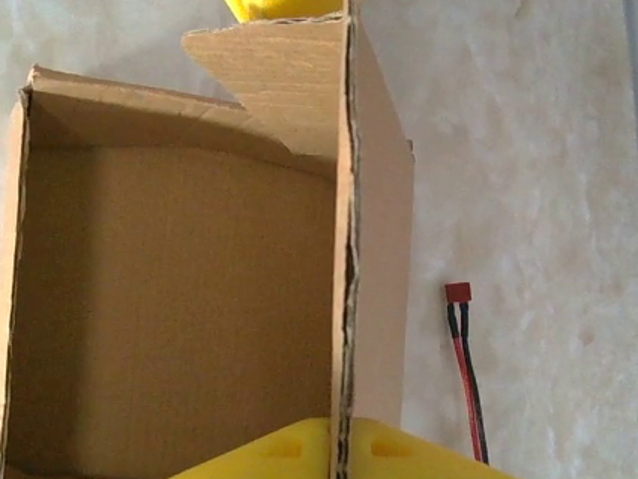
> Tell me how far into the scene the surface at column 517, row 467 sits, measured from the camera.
14.2 inches
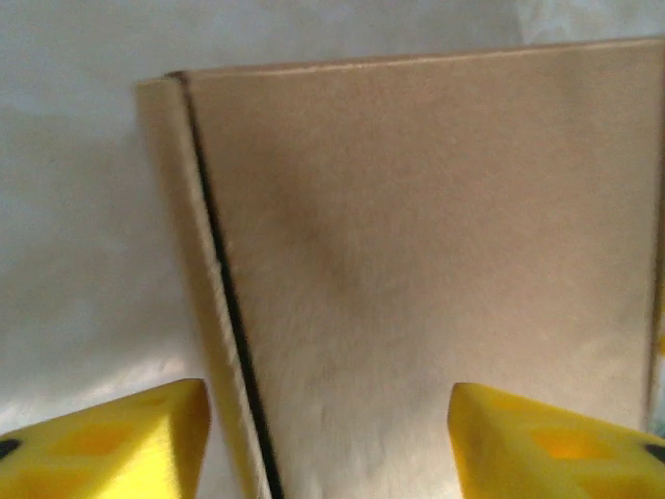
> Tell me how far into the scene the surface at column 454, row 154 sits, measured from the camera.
3.4 inches
